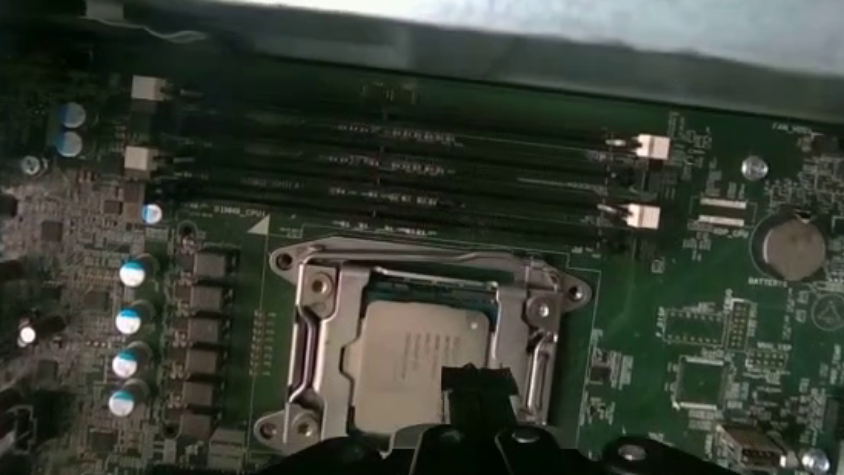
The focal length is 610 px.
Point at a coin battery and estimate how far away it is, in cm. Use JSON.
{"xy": [790, 243], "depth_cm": 19.3}
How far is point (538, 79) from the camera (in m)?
0.183
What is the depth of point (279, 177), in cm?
19.4
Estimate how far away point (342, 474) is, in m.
0.104
